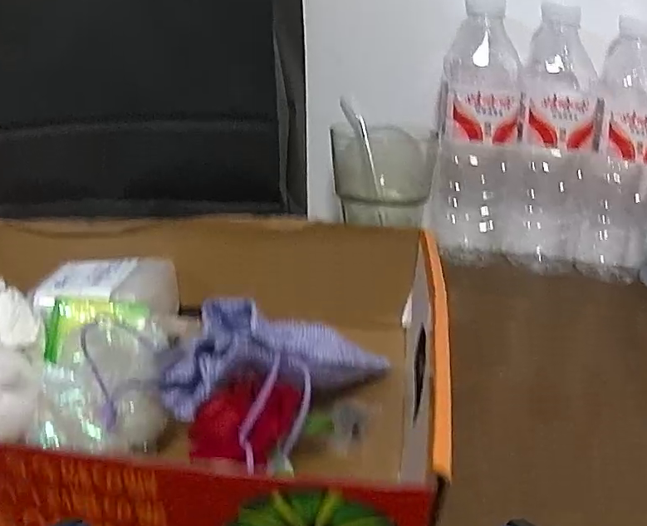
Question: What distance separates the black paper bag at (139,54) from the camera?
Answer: approx. 422 millimeters

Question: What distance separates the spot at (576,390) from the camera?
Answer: approx. 341 millimeters

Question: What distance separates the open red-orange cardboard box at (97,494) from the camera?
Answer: approx. 185 millimeters

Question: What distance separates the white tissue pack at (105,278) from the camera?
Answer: approx. 367 millimeters

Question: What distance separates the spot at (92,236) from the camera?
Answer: approx. 403 millimeters

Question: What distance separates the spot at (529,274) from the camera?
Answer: approx. 501 millimeters

